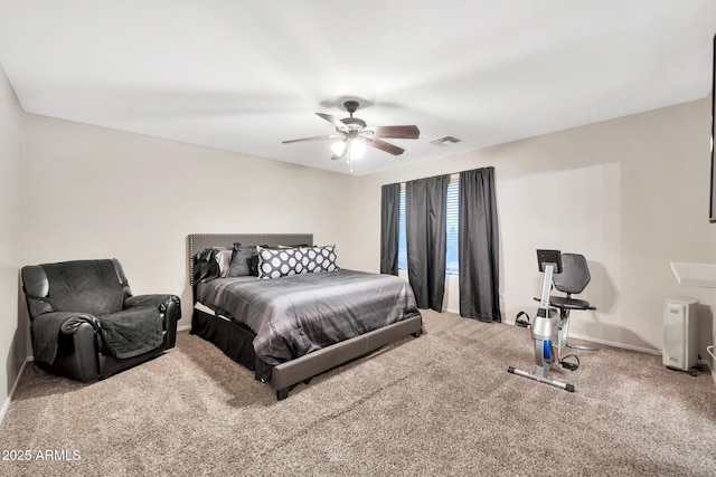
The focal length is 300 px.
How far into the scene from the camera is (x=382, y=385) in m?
2.41

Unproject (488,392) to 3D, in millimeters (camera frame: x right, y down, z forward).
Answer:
(998, 1183, 2311)

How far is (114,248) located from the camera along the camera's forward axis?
3400 mm

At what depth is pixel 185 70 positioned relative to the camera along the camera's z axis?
2260 mm

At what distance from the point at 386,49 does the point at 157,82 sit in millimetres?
1837

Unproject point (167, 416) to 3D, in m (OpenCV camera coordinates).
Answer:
(-1.28, 1.19, 2.02)

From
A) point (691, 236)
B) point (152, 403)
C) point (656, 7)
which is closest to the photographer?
point (656, 7)

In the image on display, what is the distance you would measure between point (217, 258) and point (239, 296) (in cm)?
116

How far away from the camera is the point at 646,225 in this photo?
9.93ft

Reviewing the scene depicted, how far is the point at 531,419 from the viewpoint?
1972 millimetres

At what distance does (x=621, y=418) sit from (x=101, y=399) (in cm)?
362

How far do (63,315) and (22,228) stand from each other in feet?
3.85

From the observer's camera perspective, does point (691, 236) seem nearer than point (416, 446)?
No

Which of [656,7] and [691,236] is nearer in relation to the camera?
[656,7]

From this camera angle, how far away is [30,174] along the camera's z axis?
9.59 ft

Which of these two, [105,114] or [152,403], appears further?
[105,114]

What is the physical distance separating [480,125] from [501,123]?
22 cm

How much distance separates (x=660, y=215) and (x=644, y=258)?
447 millimetres

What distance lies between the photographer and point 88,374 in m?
2.39

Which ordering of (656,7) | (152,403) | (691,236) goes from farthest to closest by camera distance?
(691,236), (152,403), (656,7)

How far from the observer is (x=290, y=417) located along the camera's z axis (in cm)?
202

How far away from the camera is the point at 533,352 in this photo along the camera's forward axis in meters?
3.09

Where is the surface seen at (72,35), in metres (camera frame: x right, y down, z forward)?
(-1.76, -1.25, 1.85)
